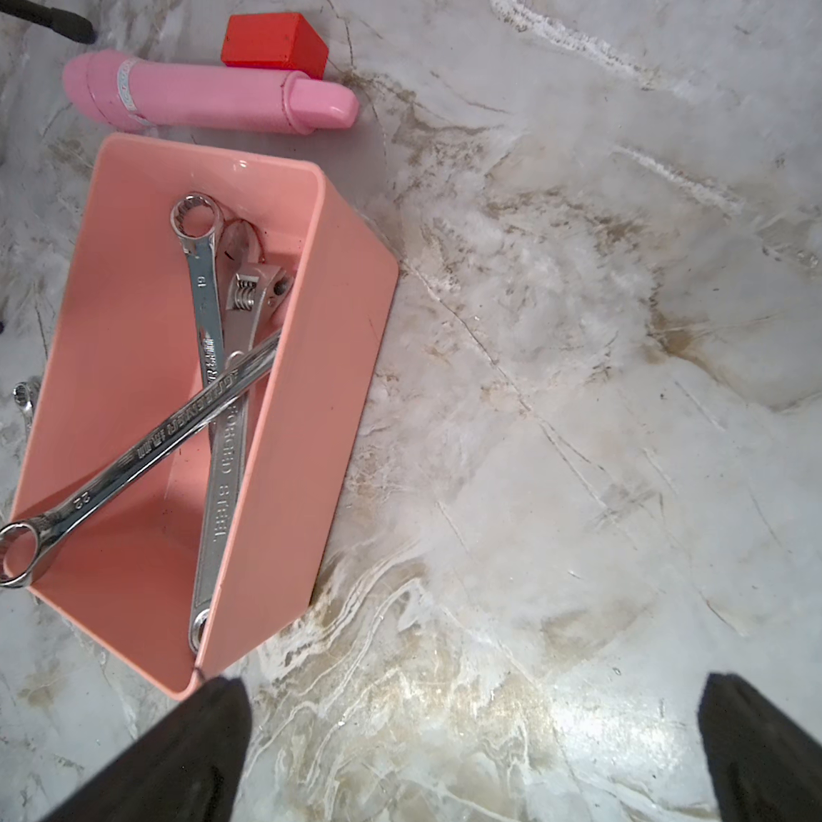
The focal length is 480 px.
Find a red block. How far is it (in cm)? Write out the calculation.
Location: (275, 40)
Endpoints: (226, 33), (328, 49)
Apparent span = √((328 - 226)² + (49 - 33)²) = 103 px
Real span ≈ 6.3 cm
Depth = focal length × real span / apparent span = 480 × 6.3 / 103 = 29.4 cm
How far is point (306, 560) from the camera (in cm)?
27.3
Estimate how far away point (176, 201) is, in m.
0.291
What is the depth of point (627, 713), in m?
0.230
